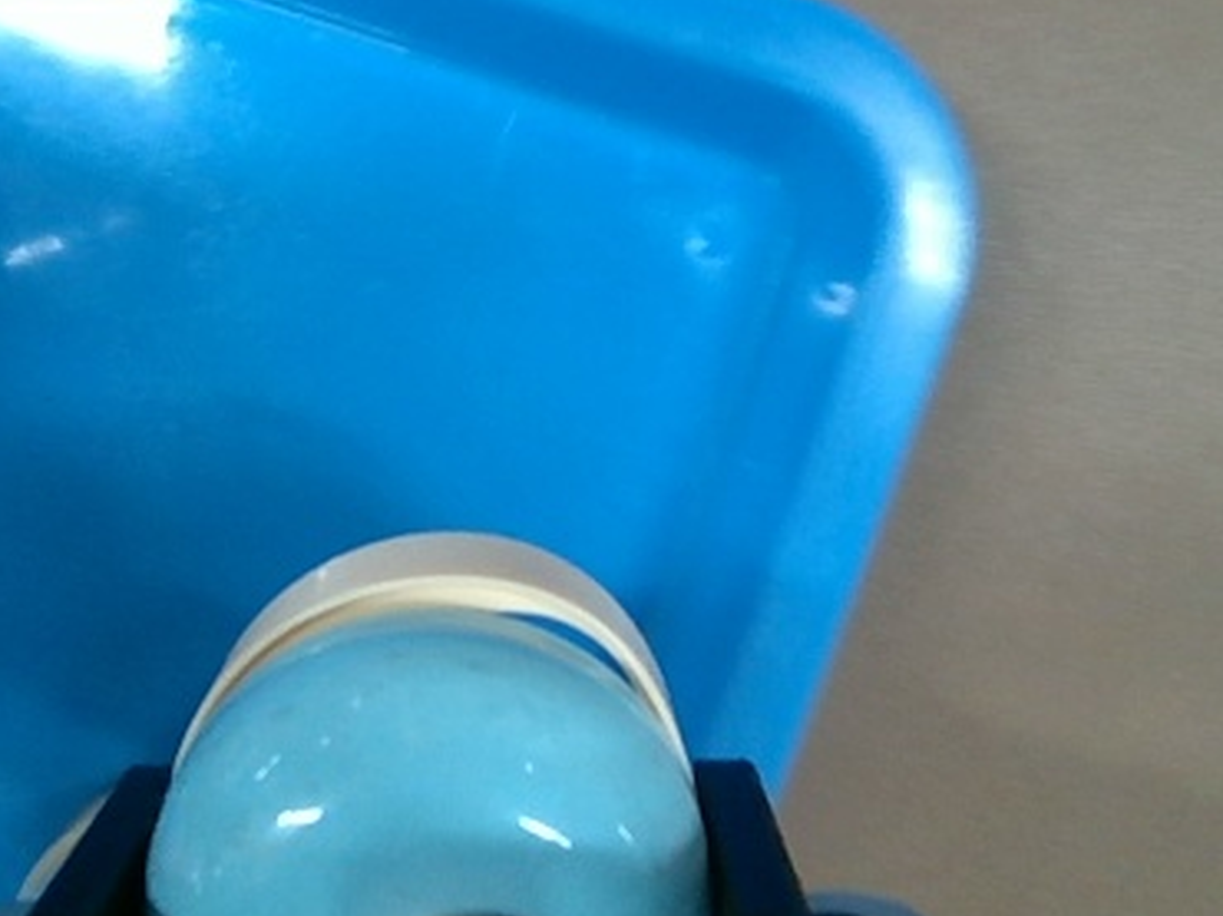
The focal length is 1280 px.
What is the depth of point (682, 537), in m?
0.224
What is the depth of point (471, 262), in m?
0.226
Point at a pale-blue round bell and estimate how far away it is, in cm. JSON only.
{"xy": [424, 858], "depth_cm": 11.3}
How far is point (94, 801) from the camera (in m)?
0.242
